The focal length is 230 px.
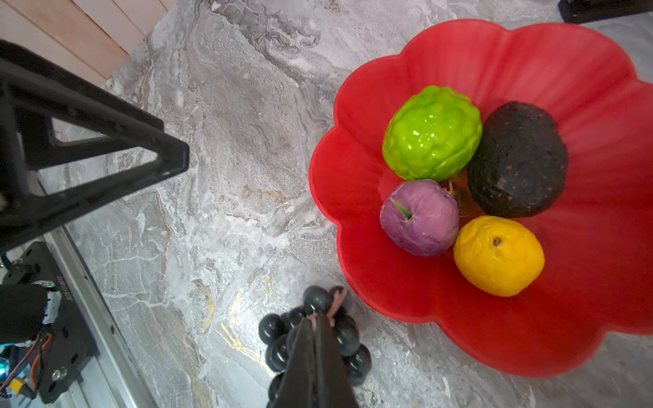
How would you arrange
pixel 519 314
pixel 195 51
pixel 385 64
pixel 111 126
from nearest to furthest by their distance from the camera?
1. pixel 111 126
2. pixel 519 314
3. pixel 385 64
4. pixel 195 51

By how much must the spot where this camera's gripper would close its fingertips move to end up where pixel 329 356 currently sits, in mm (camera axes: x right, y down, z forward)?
(6, -5, -24)

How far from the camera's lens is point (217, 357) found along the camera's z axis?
0.224m

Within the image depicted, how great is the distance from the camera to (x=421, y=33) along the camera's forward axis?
20.4cm

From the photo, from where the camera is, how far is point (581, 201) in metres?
0.173

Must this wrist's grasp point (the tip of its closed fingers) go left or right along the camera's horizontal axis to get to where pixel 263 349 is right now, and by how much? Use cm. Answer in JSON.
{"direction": "left", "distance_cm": 4.5}

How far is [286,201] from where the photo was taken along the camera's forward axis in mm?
251

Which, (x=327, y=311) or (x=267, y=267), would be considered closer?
(x=327, y=311)

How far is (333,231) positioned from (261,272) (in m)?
0.084

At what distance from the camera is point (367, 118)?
0.220 meters

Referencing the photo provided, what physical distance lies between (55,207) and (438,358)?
0.251 m

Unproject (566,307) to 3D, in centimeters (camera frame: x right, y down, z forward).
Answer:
(15.9, 6.3, 14.3)

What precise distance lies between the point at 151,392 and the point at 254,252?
16.5 cm

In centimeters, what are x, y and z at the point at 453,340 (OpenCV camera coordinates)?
(8.7, 8.1, 14.0)

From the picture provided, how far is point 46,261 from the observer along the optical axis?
291 mm

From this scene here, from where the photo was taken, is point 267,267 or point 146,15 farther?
point 146,15

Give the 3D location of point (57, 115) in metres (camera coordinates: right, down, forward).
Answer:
(-0.092, -0.028, 0.083)

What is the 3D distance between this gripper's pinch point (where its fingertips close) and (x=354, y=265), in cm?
8.0

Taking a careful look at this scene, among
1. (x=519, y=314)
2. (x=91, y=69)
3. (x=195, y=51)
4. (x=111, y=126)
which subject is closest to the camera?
(x=111, y=126)

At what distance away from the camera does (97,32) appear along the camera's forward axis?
1.379ft

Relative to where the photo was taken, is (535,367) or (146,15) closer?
(535,367)

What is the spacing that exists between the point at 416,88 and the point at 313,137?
114 mm

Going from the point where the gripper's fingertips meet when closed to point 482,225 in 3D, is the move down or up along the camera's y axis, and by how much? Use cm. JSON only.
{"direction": "up", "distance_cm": 3.4}

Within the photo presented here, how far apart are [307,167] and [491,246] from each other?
0.573 ft

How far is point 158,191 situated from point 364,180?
0.866ft

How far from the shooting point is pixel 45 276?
280mm

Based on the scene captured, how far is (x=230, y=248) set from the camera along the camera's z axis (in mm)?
252
